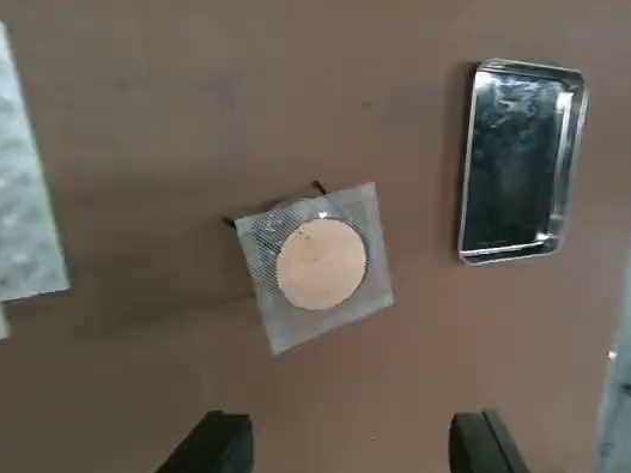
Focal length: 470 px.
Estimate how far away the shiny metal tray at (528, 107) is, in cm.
63.9
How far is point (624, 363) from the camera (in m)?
2.435
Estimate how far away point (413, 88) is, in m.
0.539
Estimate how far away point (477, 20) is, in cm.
55.3
